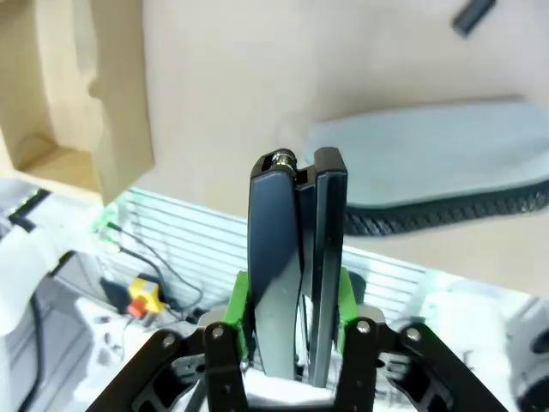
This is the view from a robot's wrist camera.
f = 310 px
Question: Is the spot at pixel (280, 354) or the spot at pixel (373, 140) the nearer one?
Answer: The spot at pixel (280, 354).

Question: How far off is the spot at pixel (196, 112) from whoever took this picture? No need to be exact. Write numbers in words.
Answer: Eleven inches.

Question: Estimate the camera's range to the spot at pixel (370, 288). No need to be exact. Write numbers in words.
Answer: Twenty-two inches.

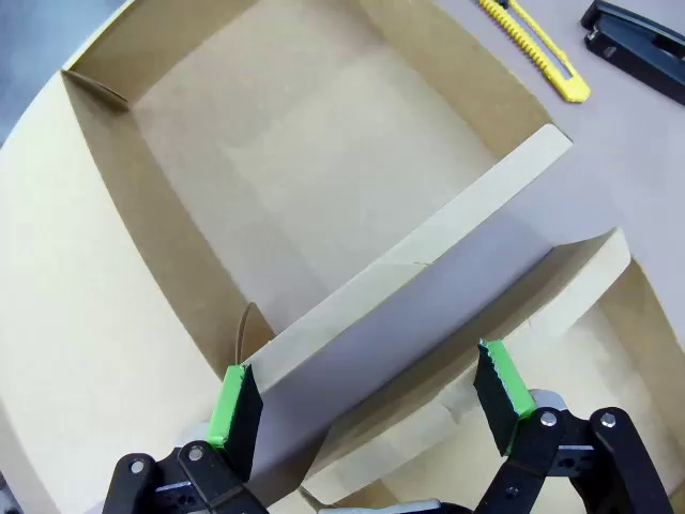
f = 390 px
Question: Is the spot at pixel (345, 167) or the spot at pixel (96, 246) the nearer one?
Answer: The spot at pixel (96, 246).

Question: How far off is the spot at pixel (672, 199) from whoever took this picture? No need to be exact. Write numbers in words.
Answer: Eight inches.

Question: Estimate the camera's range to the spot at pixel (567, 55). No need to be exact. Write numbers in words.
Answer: Nine inches.

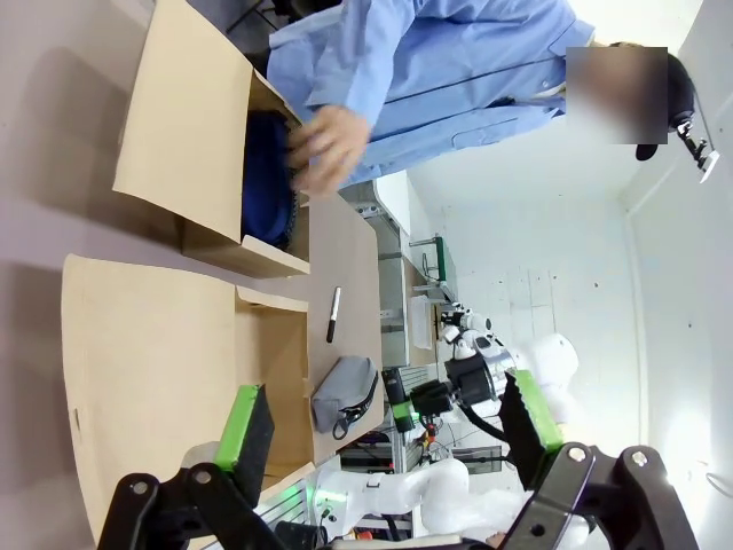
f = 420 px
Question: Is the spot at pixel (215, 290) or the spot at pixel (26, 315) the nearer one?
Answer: The spot at pixel (26, 315).

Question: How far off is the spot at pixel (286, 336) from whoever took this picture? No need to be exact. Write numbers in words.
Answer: Twenty-four inches.

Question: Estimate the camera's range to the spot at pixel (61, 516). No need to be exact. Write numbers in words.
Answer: Ten inches.

